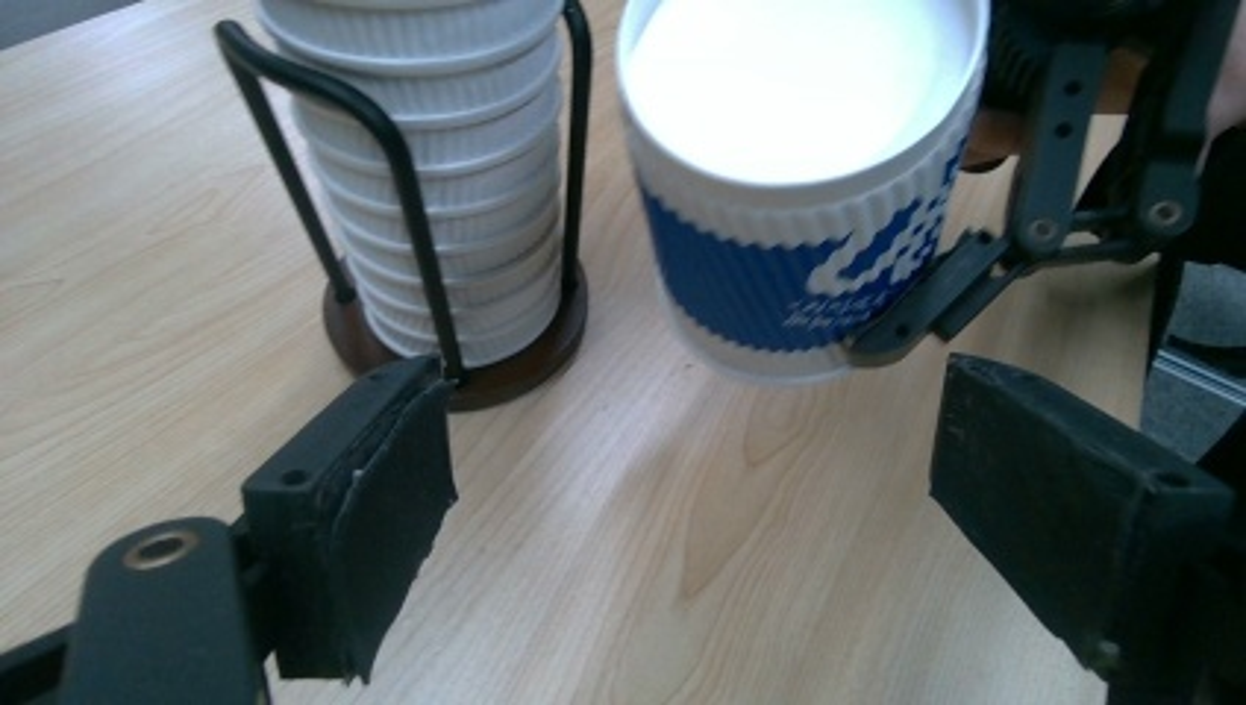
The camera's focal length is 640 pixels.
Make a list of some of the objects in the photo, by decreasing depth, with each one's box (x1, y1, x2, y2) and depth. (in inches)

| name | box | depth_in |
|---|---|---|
| black wire cup holder | [215, 0, 594, 411] | 9.9 |
| white plastic lid | [623, 0, 976, 185] | 4.3 |

